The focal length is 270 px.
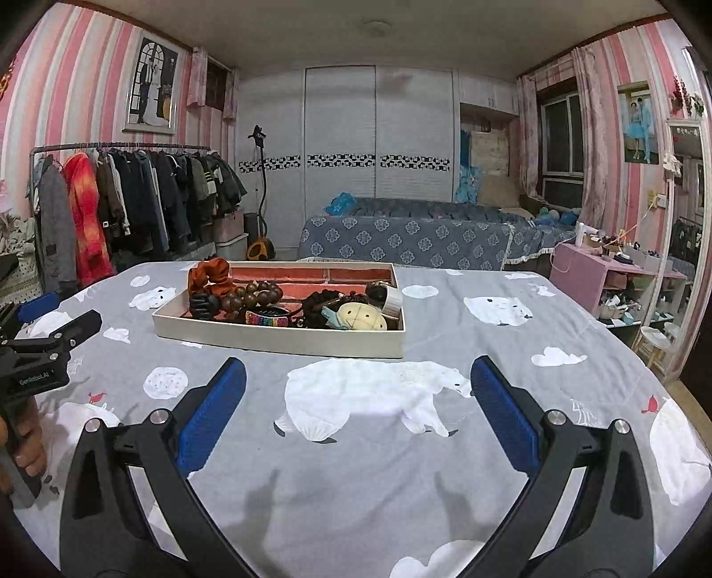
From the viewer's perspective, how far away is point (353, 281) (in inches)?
19.71

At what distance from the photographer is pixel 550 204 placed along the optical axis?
249.8 centimetres

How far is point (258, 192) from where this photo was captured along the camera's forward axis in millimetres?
3437

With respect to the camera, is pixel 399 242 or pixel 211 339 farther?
pixel 399 242

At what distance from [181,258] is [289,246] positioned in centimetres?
181.2

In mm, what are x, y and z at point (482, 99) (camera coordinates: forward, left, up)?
(2762, -1684, 2443)

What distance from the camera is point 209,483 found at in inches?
5.20

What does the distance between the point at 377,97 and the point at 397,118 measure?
1.255ft

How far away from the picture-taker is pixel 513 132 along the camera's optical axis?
2.922 metres

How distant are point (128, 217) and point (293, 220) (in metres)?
2.452

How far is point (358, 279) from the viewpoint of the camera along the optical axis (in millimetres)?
503

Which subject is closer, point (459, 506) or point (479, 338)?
point (459, 506)

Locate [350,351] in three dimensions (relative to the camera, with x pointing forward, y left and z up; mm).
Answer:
(287, 5, -73)

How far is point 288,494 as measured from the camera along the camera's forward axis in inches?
5.33

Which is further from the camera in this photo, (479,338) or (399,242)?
(399,242)

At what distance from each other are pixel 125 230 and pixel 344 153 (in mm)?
2752

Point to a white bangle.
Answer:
(392, 300)

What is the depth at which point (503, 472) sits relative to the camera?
0.139m
